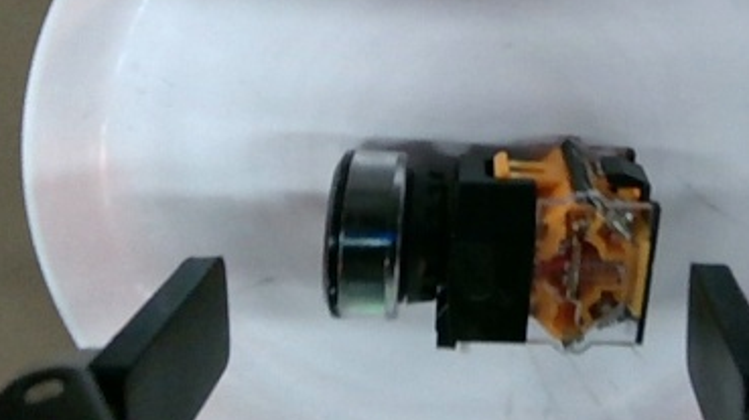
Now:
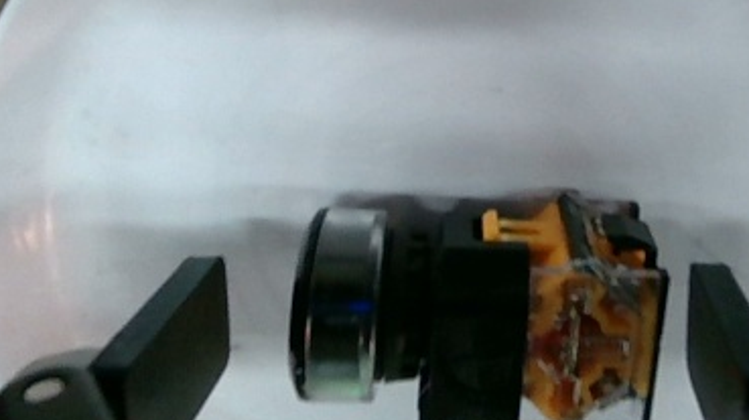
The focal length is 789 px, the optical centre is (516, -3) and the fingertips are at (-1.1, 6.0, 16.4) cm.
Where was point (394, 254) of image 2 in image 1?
[415, 191]
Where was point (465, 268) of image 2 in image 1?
[478, 201]
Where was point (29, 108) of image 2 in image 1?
[88, 62]
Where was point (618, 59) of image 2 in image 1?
[617, 19]
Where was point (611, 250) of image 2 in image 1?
[609, 188]
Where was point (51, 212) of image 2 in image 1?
[106, 160]
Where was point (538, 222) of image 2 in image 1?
[544, 163]
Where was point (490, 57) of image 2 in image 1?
[501, 16]
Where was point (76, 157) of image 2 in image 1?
[127, 106]
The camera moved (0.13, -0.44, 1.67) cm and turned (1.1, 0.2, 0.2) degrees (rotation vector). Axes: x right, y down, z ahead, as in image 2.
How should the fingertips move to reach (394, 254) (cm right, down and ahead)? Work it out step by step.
Same point in image 1: (415, 191)
Lens distortion: small
Corrected for the turn = (415, 191) rotated by (-1.1, -0.2, -0.2) degrees = (412, 208)
Shift in y = 208 - 254 = -46 px
Pixels from centre = 208 - (-3) = 211 px
Depth = (focal length × move down - pixels from centre × move ahead) / shift = (789 × (-0.44) - 211 × 1.67) / (-46) = (-347.16 - 352.37) / (-46) = -699.53 / (-46) = 15.2 cm
Right of the camera = (x - centre x) × depth / focal length = (394 - 516) × 15.2 / 789 = -2.4 cm
Down from the camera = (y - centre y) × depth / focal length = (254 - (-3)) × 15.2 / 789 = 5.0 cm
From the fingertips = (right, down, depth) - fingertips = (-2.4, 5.0, 15.2) - (-1.1, 6.0, 16.4) = (-1.3, -1.0, -1.2) cm
Would closing now pinch that exact spot? maybe
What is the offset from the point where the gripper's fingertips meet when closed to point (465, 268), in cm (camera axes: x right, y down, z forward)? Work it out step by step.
Same point in image 1: (478, 201)
Lens distortion: small
Corrected for the turn = (478, 201) rotated by (-1.1, -0.2, -0.2) degrees = (476, 217)
Shift in y = 217 - 268 = -51 px
Pixels from centre = 217 - (-3) = 220 px
Depth = (focal length × move down - pixels from centre × move ahead) / shift = (789 × (-0.44) - 220 × 1.67) / (-51) = (-347.16 - 367.4) / (-51) = -714.56 / (-51) = 14.0 cm
Right of the camera = (x - centre x) × depth / focal length = (465 - 516) × 14.0 / 789 = -0.9 cm
Down from the camera = (y - centre y) × depth / focal length = (268 - (-3)) × 14.0 / 789 = 4.8 cm
From the fingertips = (right, down, depth) - fingertips = (-0.9, 4.8, 14.0) - (-1.1, 6.0, 16.4) = (0.2, -1.2, -2.4) cm
Would closing now pinch that exact spot? maybe
